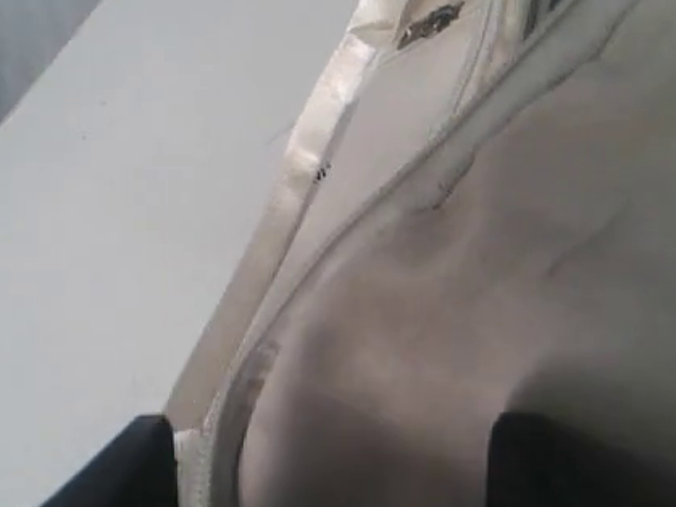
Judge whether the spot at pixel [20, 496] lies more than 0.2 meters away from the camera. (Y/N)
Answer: Y.
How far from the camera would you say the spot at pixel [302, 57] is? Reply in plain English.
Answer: 0.450 meters, roughly.
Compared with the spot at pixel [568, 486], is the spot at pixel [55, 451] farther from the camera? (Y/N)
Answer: Y.
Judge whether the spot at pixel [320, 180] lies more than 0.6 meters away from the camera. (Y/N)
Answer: N.
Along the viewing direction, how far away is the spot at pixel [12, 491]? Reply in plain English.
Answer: I'd estimate 0.395 meters.
